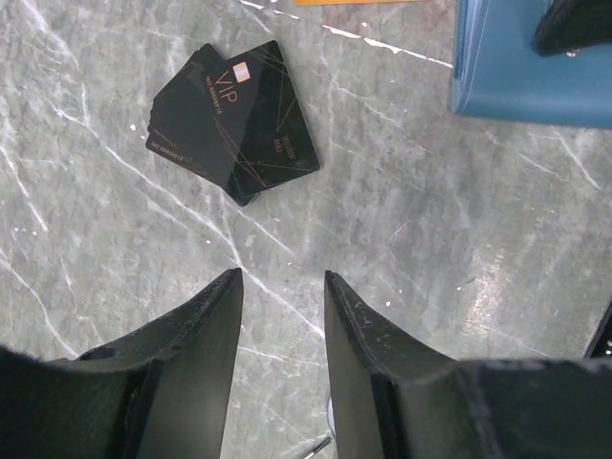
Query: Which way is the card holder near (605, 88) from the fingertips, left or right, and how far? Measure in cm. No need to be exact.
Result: Best guess: 17 cm right.
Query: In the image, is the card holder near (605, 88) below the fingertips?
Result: No.
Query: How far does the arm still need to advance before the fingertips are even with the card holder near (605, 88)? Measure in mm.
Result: That'd be 117 mm.
